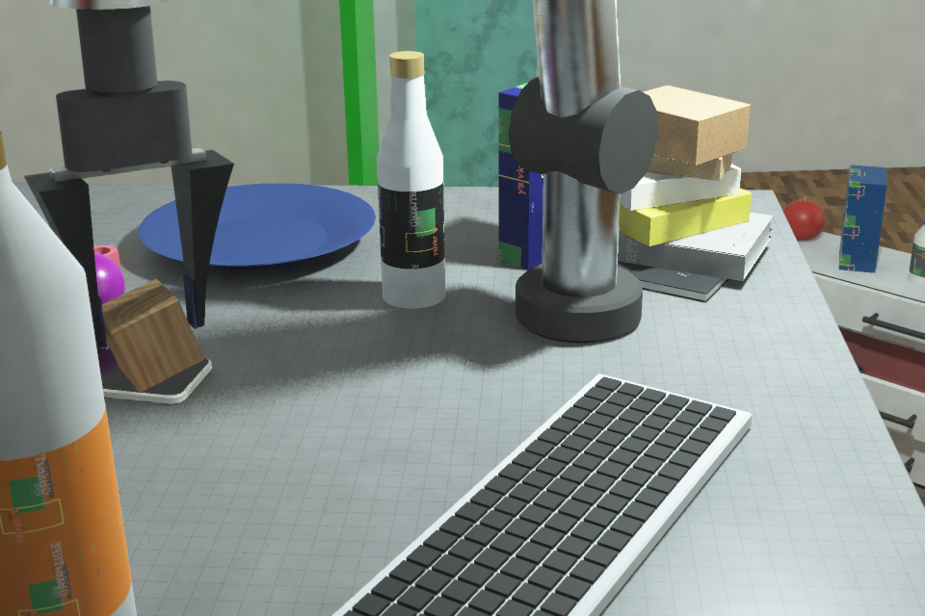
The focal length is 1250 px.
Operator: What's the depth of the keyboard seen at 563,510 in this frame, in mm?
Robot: 824 mm
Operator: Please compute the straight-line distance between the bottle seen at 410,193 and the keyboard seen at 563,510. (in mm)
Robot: 390 mm
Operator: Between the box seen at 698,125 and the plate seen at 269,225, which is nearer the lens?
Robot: the box
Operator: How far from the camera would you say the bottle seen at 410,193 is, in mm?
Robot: 1113 mm
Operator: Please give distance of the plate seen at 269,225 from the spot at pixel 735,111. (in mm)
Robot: 509 mm
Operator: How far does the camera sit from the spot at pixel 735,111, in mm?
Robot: 1180 mm
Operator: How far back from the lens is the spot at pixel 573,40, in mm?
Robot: 989 mm
